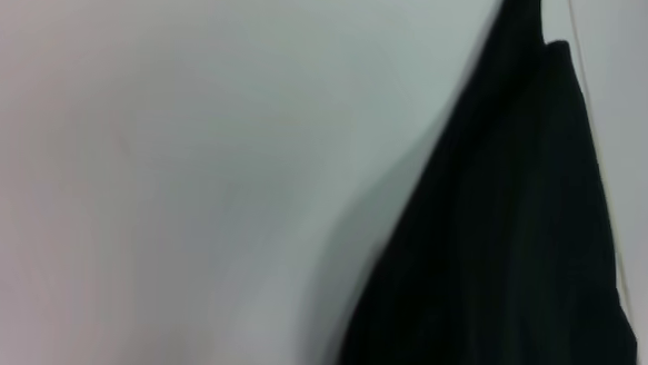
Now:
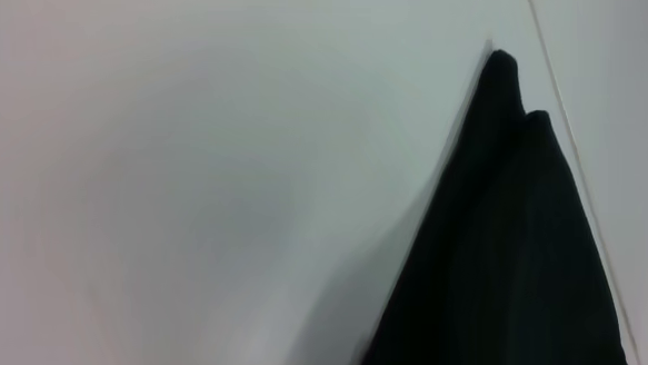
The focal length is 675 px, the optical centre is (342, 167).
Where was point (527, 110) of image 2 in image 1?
[546, 41]
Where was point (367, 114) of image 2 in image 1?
[388, 21]
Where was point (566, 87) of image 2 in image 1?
[585, 25]
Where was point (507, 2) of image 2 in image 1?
out of view
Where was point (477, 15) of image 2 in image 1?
out of view
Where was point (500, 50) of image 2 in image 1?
out of view
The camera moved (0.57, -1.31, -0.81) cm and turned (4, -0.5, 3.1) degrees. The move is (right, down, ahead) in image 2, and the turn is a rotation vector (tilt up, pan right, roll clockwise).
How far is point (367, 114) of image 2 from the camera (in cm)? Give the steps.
Match in image 1: (388, 21)
Lens distortion: small
With the camera's turn undone = (388, 21) rotated by (-4, 0.5, -3.1) degrees = (387, 67)
Parallax in y = 67 - 114 = -47 px
Pixels from centre = 67 - 167 = -100 px
Depth = (focal length × move down - pixels from centre × move ahead) / parallax = (675 × (-1.31) - (-100) × (-0.81)) / (-47) = (-884.25 - 81) / (-47) = -965.25 / (-47) = 20.5 cm
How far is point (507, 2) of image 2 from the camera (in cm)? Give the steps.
Match in image 1: out of view, so can't triangulate
Depth by eye ≈ 31.2 cm
